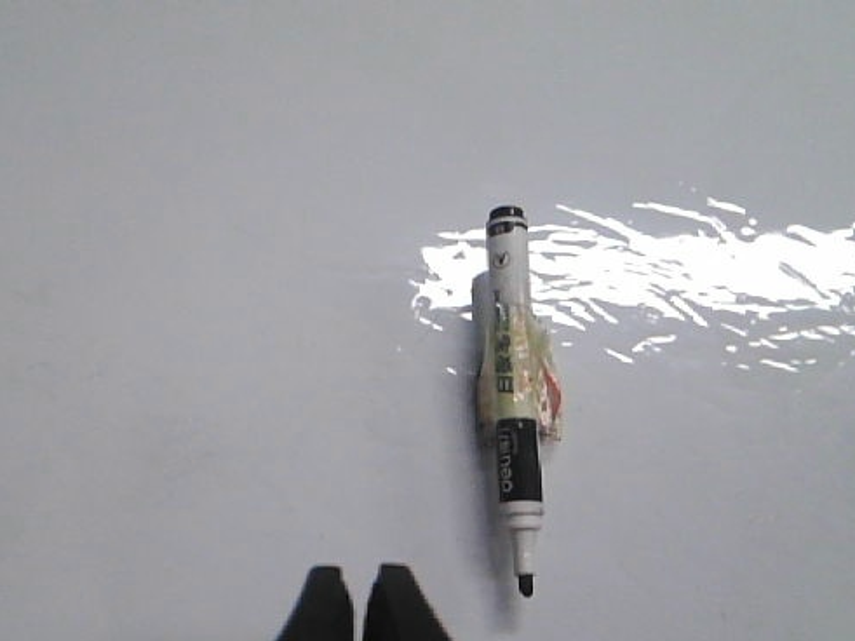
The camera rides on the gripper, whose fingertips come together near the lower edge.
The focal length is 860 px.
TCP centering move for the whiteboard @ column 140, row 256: 0.081 meters to the left, 0.001 meters up
